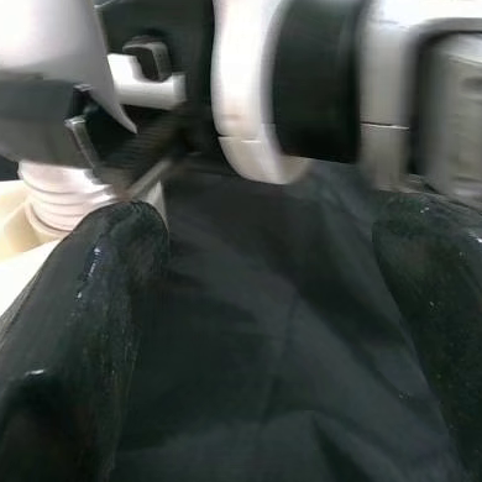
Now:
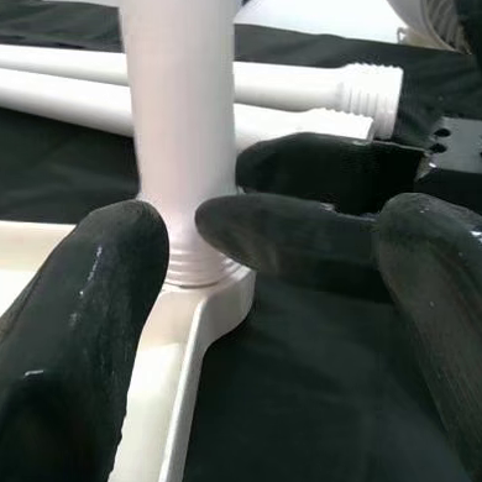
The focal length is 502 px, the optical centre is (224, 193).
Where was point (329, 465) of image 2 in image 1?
[240, 392]
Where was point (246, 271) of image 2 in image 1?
hidden
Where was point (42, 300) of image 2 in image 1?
on the gripper
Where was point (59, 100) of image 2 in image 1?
out of view
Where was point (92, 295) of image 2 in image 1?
on the gripper
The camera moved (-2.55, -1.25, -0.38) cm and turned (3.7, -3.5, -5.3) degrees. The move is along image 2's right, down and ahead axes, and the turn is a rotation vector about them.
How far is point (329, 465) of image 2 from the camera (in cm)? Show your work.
In image 1: (240, 392)
Lens distortion: small
Without the rotation = (240, 392) rotated by (-3.7, 3.5, 5.3) degrees = (251, 433)
Disparity in x = 251 - 329 = -78 px
Pixels from centre = 251 - 224 = 27 px
Depth = (focal length · move right - pixels from centre · move ahead) / disparity = (502 · (-2.55) - 27 · (-0.38)) / (-78) = (-1280.1 - (-10.26)) / (-78) = -1269.84 / (-78) = 16.3 cm
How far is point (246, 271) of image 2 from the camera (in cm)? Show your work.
In image 1: hidden, so can't triangulate
Estimated depth ≈ 19.2 cm
